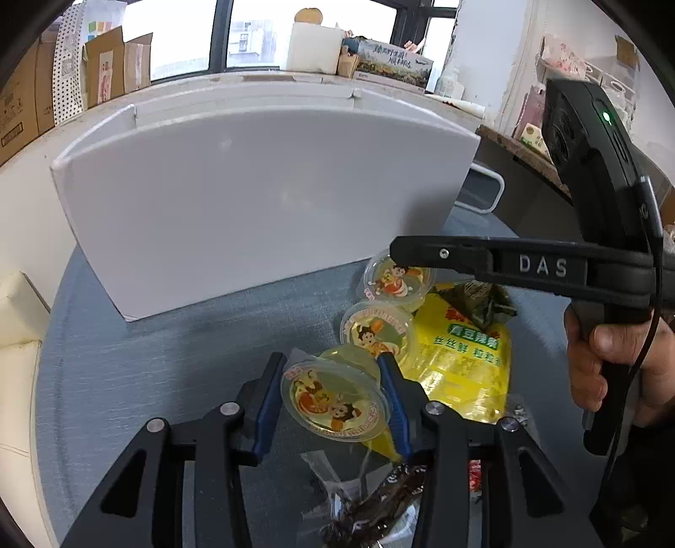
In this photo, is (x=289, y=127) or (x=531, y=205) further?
(x=531, y=205)

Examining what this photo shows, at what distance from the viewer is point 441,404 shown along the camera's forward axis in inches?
2.97

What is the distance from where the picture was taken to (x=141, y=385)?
0.115 m

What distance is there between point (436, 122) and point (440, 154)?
0.234ft

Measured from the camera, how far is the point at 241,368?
137 millimetres

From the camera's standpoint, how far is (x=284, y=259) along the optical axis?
16.9cm

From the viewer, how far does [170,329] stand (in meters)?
0.143

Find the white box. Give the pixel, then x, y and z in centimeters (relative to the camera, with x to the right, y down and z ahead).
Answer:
[262, 202], at (-3.7, -4.7, 12.8)

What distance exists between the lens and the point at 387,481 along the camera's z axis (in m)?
0.095

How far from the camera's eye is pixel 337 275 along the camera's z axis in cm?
19.7

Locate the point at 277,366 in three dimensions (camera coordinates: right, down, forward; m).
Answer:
(-0.022, 0.030, 0.101)

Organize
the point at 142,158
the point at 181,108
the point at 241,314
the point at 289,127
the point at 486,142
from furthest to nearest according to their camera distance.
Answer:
the point at 486,142, the point at 181,108, the point at 241,314, the point at 289,127, the point at 142,158

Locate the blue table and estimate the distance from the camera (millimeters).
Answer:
(148, 358), 127 millimeters

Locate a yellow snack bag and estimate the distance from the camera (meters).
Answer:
(464, 363), 0.139 meters

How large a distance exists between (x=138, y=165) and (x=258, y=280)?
0.360ft

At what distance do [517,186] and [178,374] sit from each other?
3.691 ft

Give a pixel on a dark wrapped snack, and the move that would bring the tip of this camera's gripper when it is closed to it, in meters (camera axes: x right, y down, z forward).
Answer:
(371, 506), offset (0.018, 0.062, -0.044)

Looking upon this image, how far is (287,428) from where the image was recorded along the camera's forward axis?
12.0cm

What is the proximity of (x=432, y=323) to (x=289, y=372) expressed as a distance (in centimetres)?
10.3

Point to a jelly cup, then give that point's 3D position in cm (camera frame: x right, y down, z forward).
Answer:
(336,401), at (0.1, 4.5, 10.0)

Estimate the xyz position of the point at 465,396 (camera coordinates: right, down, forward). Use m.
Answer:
(0.076, 0.060, 0.126)

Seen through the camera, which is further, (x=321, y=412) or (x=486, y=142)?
(x=486, y=142)
